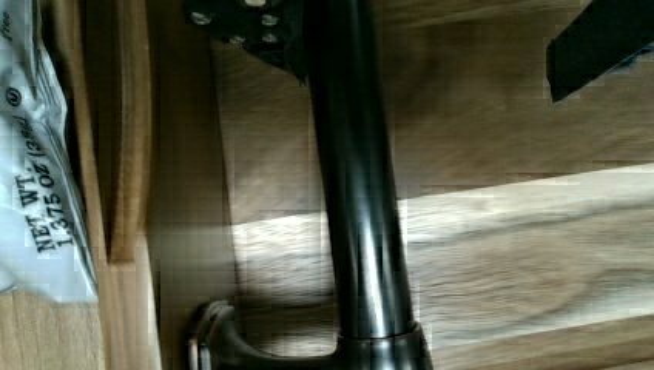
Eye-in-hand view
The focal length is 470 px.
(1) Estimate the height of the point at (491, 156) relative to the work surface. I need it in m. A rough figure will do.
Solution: 0.00
